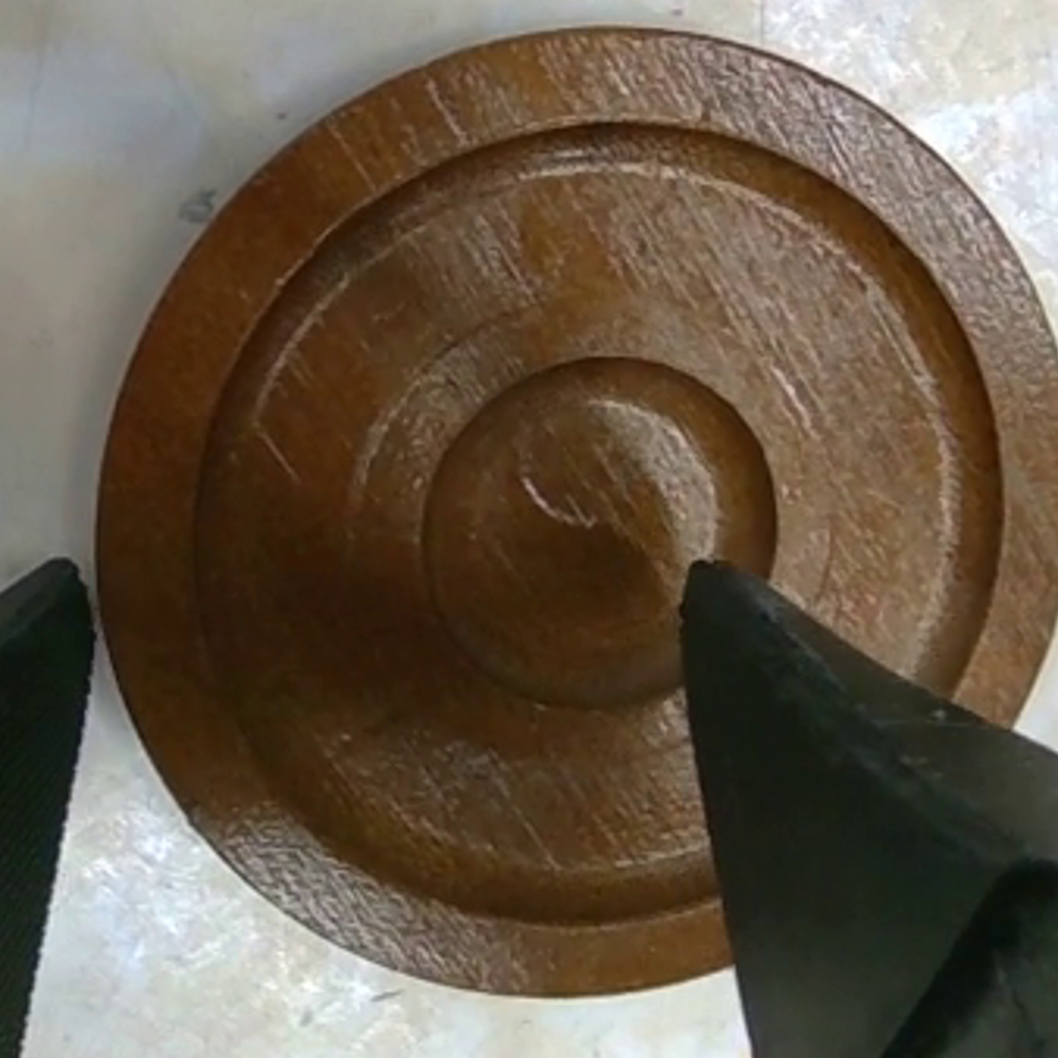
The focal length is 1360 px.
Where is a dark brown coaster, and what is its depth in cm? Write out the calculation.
Location: (599, 330)
Opposite edges: (196, 820), (952, 173)
Size in pixels = √((952 − 196)² + (820 − 173)²) = 995 px
Actual size ≈ 11.0 cm
Distance from the camera = focal length × actual size ÷ size in pixels = 1360 × 11.0 ÷ 995 = 15.0 cm
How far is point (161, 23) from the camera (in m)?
0.143
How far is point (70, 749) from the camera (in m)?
0.137
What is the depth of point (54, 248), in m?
0.146
